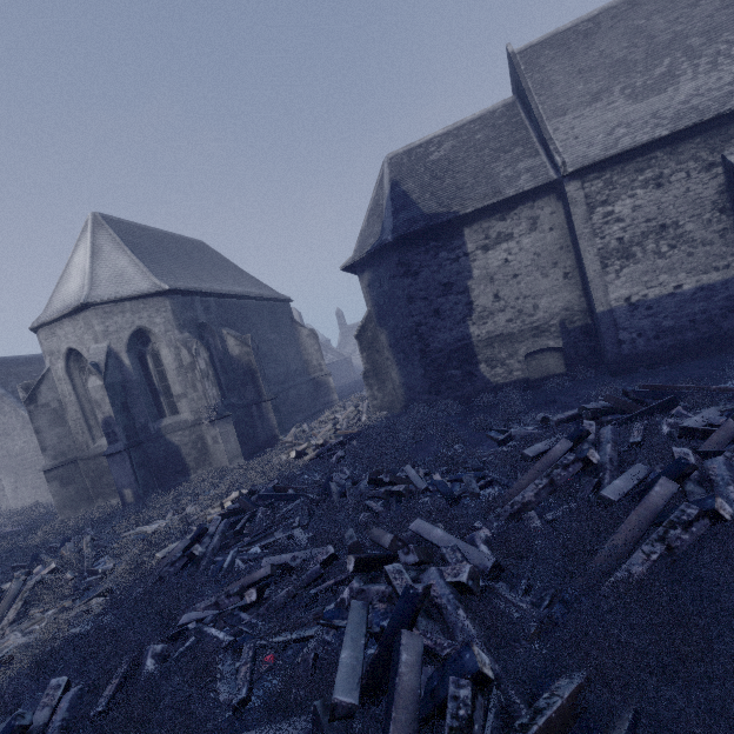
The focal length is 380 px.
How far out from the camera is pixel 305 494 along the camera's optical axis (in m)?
8.90

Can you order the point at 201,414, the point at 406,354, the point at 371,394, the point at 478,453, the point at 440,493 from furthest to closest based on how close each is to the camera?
the point at 371,394, the point at 406,354, the point at 201,414, the point at 478,453, the point at 440,493

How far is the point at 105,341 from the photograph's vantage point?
44.7ft

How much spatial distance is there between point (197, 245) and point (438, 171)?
1401 cm

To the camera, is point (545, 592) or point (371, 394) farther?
point (371, 394)

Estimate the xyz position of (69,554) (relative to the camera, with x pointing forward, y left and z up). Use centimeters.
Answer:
(934, 745, -471)

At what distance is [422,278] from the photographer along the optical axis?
14.9m

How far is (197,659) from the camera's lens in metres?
4.48

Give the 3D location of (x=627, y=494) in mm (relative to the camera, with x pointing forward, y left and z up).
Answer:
(5015, -3463, -1699)

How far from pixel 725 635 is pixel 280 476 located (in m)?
9.51

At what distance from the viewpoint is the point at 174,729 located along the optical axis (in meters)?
3.50

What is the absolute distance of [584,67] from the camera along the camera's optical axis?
45.6ft

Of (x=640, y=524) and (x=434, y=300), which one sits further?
(x=434, y=300)

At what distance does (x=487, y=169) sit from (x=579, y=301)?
603 cm

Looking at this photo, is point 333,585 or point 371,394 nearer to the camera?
point 333,585

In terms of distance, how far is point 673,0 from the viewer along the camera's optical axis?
1342 cm

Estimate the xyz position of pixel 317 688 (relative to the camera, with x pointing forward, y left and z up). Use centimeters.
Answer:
(365, 49, -315)

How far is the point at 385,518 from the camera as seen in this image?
6.72m

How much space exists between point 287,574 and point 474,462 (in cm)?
469

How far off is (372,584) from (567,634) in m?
2.31

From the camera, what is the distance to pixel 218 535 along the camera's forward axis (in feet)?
25.5

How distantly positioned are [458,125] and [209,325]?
14163 mm

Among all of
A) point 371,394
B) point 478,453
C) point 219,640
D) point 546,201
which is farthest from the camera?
point 371,394
